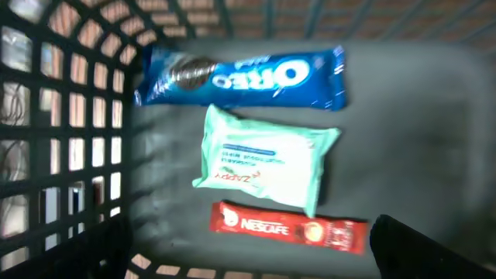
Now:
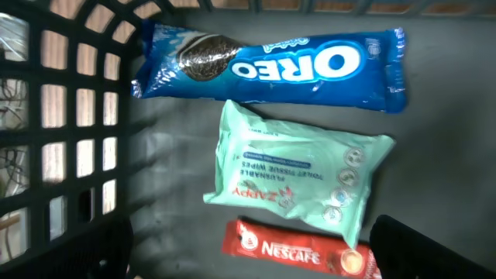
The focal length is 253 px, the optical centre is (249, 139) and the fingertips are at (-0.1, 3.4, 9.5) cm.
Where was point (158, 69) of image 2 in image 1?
[155, 83]
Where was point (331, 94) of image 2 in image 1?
[288, 98]
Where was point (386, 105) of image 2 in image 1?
[330, 105]
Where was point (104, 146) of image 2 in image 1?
[112, 144]
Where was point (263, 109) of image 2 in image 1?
[237, 112]
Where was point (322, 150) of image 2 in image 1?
[284, 141]
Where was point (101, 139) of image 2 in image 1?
[110, 137]
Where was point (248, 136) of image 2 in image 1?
[227, 132]
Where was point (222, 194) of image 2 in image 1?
[207, 179]
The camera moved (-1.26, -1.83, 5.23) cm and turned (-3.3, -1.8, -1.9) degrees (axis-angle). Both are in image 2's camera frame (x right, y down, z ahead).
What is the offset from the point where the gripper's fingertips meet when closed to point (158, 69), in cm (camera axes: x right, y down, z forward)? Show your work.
In image 1: (155, 83)
Lens distortion: small
With the camera's turn undone = (155, 83) rotated by (3.3, 1.8, 1.9) degrees = (165, 65)
Disparity in x = 165 − 158 = 7 px, too small to triangulate
Depth by eye ≈ 18.3 cm
Right of the camera = (x − centre x) × depth / focal length = (158 − 249) × 18.3 / 253 = -6.6 cm
Down from the camera = (y − centre y) × depth / focal length = (69 − 139) × 18.3 / 253 = -5.1 cm
From the fingertips = (right, down, depth) − fingertips = (-6.6, -5.1, 18.3) − (-0.1, 3.4, 9.5) = (-6.5, -8.5, 8.8) cm
Between the fingers? no
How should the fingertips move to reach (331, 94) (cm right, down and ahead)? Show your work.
In image 1: (288, 98)
Lens distortion: small
With the camera's turn undone = (288, 98) rotated by (3.3, 1.8, 1.9) degrees = (298, 84)
Disparity in x = 298 − 331 = -33 px
Pixels from centre = 298 − 249 = 49 px
Depth = (focal length × move right − pixels from centre × move ahead) / disparity = (253 × (-1.26) − 49 × 5.23) / (-33) = (-318.78 − 256.27) / (-33) = -575.05 / (-33) = 17.4 cm
Right of the camera = (x − centre x) × depth / focal length = (331 − 249) × 17.4 / 253 = 5.6 cm
Down from the camera = (y − centre y) × depth / focal length = (94 − 139) × 17.4 / 253 = -3.1 cm
From the fingertips = (right, down, depth) − fingertips = (5.6, -3.1, 17.4) − (-0.1, 3.4, 9.5) = (5.7, -6.5, 7.9) cm
Between the fingers? no
